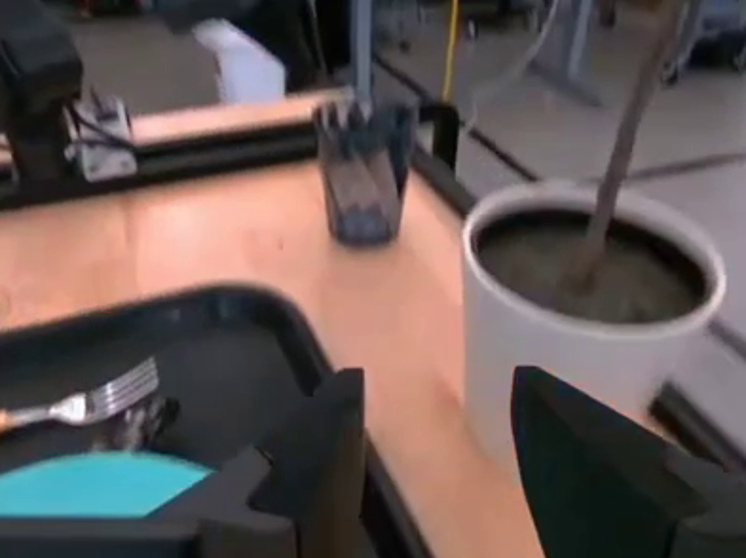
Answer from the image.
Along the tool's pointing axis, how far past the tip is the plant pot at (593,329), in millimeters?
144 mm

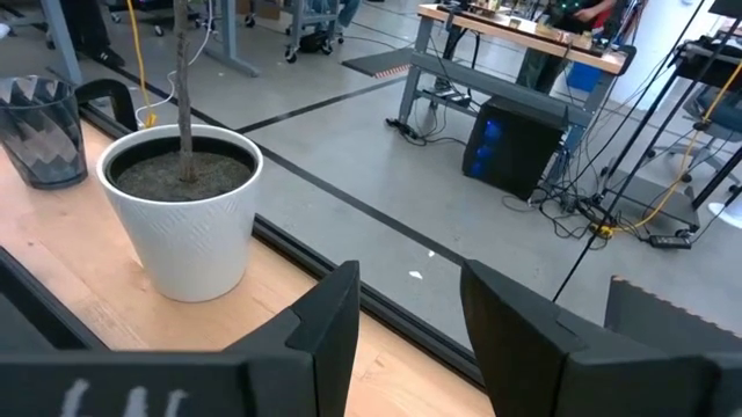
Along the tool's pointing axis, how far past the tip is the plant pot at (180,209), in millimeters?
164 mm

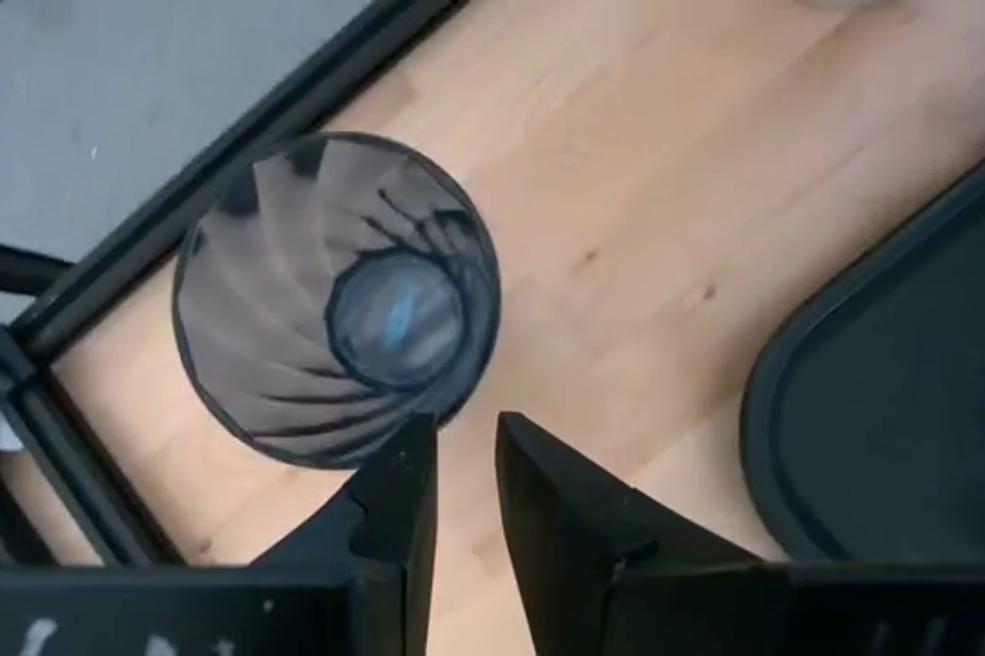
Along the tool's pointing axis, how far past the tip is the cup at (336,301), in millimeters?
162 mm

